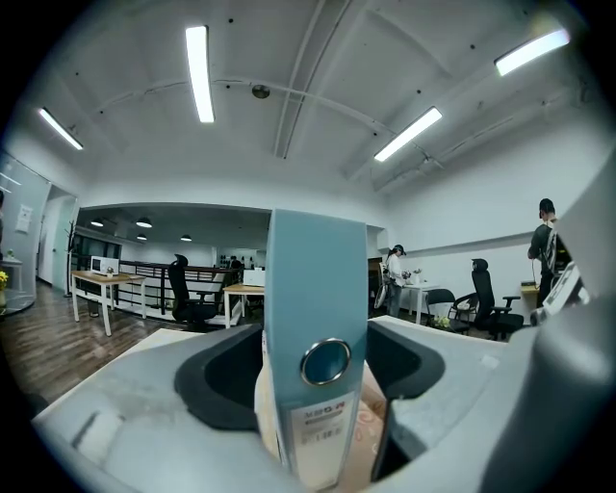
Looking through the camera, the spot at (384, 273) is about 2471 millimeters away.
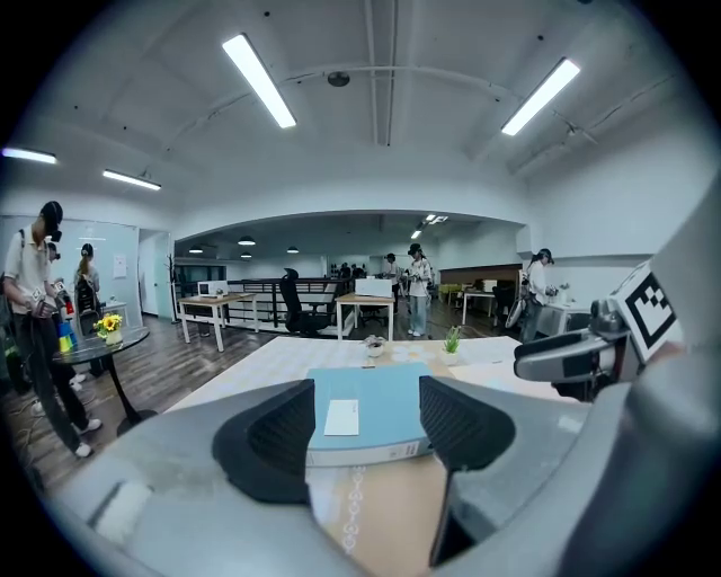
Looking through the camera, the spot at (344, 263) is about 5704 millimeters away.
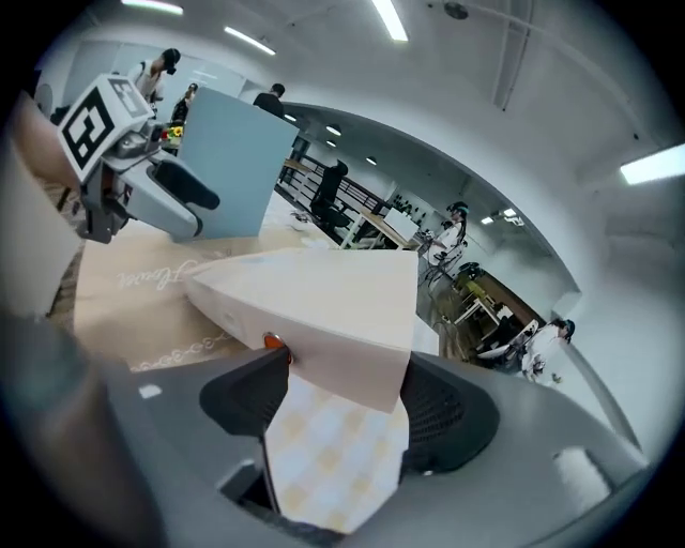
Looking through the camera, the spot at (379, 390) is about 75 millimeters away.
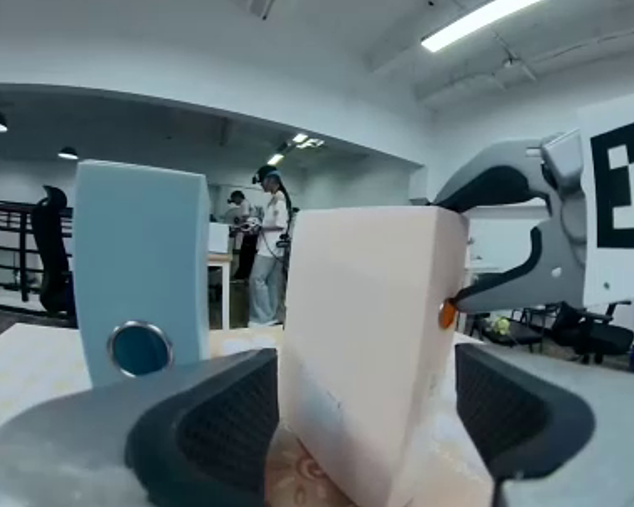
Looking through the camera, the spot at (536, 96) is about 1814 millimeters away.
